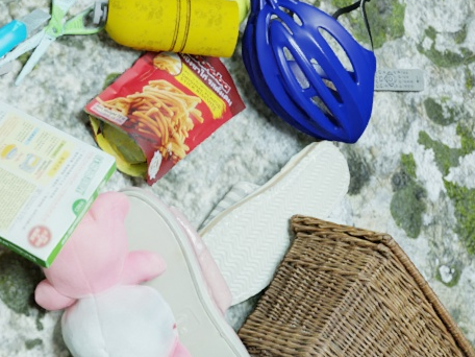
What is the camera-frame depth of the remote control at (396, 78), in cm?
133.0
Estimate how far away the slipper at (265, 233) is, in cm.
115.9
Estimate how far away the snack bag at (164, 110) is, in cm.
113.9
